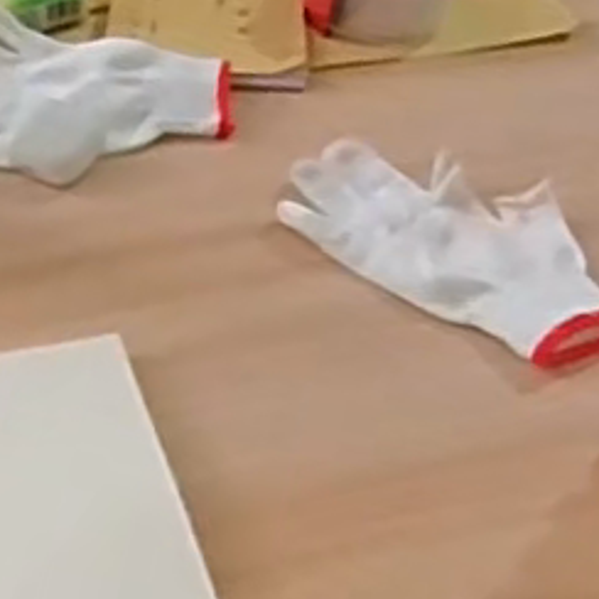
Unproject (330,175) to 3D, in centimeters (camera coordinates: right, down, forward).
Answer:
(1.7, -6.9, 77.4)

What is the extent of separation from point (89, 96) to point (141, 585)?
34.2cm

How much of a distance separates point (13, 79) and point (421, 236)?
269 mm

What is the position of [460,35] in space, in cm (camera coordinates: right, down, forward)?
(10.8, -17.6, 91.8)

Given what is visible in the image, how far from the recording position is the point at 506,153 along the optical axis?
0.81 meters

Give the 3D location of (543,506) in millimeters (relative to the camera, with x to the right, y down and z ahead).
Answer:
(106, 89, 615)

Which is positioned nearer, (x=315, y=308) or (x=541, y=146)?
(x=315, y=308)

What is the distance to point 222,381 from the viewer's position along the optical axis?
653 millimetres

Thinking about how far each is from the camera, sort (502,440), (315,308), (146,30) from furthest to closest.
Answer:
(146,30) → (315,308) → (502,440)

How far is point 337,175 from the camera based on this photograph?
77.4cm

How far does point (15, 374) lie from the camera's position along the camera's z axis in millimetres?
633

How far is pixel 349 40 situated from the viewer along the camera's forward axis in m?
0.90

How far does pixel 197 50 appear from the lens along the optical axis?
0.88 m

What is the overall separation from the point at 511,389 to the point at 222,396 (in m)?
0.14

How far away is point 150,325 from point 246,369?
6.2cm

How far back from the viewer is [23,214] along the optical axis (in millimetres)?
745

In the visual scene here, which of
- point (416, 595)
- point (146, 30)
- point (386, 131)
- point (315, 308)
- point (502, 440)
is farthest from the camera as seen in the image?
point (146, 30)

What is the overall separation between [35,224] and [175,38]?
203 millimetres

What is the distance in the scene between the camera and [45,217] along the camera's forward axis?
0.74m

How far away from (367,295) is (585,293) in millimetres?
111

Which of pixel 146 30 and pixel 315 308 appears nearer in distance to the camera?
pixel 315 308

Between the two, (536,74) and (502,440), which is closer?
(502,440)

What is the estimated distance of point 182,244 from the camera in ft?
2.42
